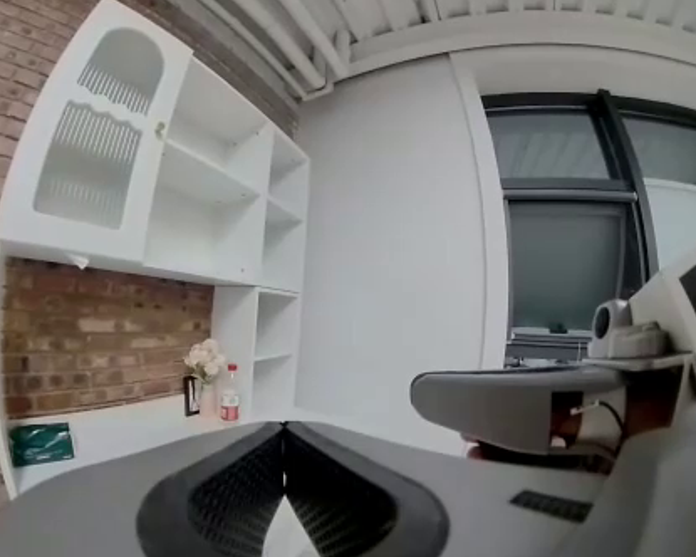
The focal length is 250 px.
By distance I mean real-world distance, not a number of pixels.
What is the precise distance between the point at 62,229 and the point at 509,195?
6.196 ft

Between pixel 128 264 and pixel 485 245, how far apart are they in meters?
1.366

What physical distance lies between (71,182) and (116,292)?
0.463 metres

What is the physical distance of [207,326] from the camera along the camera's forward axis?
0.975 metres

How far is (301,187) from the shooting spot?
1.183m

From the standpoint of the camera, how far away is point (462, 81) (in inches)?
50.48

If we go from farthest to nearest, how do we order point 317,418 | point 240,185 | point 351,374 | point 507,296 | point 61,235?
point 351,374 > point 507,296 > point 317,418 > point 240,185 > point 61,235

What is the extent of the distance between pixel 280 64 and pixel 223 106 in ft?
2.518

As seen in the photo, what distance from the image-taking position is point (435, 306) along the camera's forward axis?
1215 millimetres

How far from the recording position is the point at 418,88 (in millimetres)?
1399

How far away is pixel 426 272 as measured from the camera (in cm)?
125.2

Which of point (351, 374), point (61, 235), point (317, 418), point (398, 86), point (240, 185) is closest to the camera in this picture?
point (61, 235)

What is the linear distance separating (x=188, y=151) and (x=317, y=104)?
56.61 inches

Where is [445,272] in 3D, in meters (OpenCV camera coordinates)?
(0.465, -0.029, 1.224)

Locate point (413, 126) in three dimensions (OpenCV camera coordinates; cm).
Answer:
(40.7, -86.7, 138.0)

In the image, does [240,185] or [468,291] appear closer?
[240,185]

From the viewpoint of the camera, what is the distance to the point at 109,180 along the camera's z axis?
1.195ft

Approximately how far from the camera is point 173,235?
0.754 meters

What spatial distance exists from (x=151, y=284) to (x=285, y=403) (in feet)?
2.548

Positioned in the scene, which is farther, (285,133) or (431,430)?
(285,133)

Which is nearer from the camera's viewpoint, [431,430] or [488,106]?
[431,430]

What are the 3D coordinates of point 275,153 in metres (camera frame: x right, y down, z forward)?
(-0.316, -0.596, 1.093)

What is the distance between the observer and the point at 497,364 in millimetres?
1061
